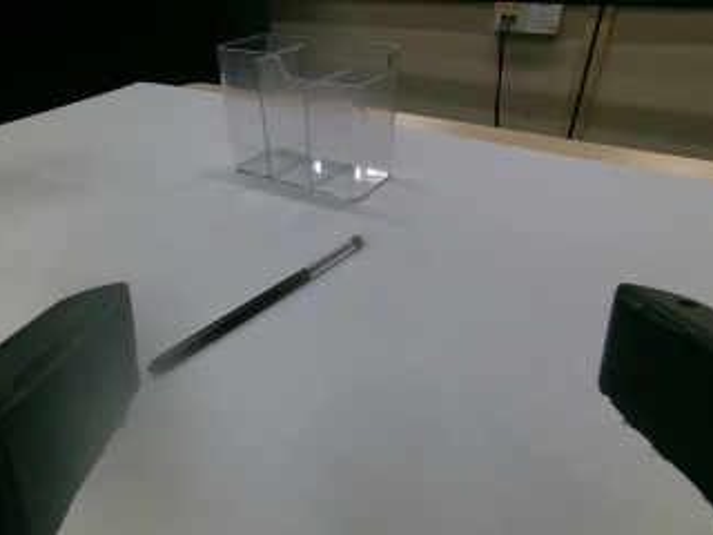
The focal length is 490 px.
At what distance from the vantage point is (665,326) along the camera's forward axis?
0.252 feet

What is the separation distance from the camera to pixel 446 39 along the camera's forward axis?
4.755ft

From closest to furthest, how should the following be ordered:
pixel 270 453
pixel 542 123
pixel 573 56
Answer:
pixel 270 453 → pixel 573 56 → pixel 542 123

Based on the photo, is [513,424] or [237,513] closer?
[237,513]

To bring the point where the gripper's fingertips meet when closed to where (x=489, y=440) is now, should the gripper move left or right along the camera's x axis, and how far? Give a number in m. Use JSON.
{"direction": "right", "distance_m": 0.051}

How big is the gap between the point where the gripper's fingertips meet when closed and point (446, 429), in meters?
0.109

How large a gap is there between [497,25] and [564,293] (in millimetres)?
1301

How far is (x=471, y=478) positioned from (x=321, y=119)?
248 millimetres

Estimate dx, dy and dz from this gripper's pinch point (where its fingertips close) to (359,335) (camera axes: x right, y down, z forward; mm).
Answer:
(0, 28, 131)

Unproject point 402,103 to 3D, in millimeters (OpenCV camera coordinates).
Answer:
(150, -546, 1622)

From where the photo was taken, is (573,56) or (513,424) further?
(573,56)

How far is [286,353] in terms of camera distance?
23.3cm

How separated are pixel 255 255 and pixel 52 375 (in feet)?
0.801

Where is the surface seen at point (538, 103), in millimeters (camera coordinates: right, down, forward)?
(523, -474, 1432)

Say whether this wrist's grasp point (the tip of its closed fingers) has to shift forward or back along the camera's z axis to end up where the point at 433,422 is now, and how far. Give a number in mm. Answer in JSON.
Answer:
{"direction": "forward", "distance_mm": 88}

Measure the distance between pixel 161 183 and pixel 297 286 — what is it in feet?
0.624

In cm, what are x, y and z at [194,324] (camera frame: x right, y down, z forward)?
(-8.5, 3.0, 24.9)

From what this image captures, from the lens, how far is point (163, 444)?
0.191 m

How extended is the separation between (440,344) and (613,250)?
0.466 ft

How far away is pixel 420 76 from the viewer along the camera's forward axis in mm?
1546

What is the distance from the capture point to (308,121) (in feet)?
1.126

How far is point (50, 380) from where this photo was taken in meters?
0.061

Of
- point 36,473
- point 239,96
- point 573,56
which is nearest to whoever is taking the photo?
point 36,473

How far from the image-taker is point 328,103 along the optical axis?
327 millimetres

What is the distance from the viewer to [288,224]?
0.337 metres

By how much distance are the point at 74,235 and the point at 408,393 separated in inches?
10.18
